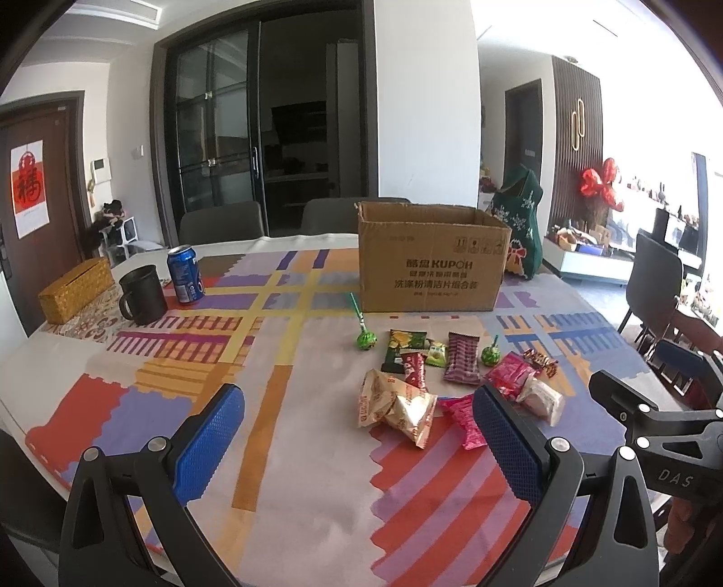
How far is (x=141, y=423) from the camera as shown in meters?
0.24

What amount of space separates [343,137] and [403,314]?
1.53 meters

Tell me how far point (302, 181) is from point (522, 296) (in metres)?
3.39

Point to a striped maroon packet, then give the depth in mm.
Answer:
(462, 364), 326 mm

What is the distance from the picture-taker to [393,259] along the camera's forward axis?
0.40 m

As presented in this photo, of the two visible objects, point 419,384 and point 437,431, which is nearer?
point 437,431

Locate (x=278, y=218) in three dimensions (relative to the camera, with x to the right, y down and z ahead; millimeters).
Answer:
(-1069, -1186, 3477)

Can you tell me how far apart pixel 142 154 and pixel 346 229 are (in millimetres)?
1804

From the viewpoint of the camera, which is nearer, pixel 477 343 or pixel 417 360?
pixel 417 360

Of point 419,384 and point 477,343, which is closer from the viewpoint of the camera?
point 419,384

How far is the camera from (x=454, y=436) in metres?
0.24

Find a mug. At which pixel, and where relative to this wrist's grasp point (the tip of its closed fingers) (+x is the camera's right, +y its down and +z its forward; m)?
(143, 296), offset (-0.404, -0.055, 0.277)

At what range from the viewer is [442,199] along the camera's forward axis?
1.50 m

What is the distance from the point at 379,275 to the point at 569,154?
276.7cm

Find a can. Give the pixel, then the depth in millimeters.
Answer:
[186, 280], 463 millimeters

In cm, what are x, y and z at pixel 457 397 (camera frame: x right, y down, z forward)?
(11.3, 10.3, 28.9)

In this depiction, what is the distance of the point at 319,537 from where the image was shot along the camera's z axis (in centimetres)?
16.1

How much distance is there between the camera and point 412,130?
4.261 feet

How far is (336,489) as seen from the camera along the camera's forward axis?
0.662 feet

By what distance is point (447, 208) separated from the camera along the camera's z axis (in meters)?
0.49

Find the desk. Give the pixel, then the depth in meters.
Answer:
(316, 474), 0.214 meters
